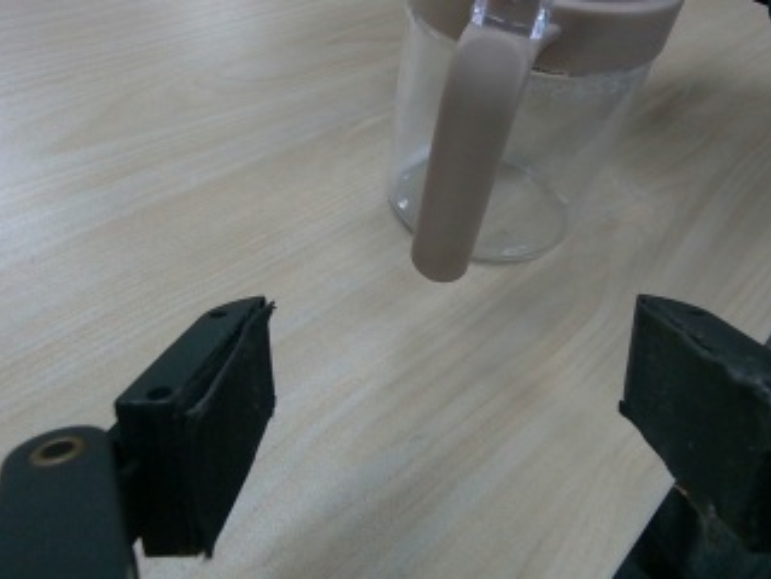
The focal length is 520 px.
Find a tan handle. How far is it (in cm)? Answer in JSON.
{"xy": [492, 61], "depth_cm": 11.8}
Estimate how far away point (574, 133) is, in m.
0.160
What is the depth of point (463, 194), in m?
0.137
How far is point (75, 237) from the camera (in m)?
0.183
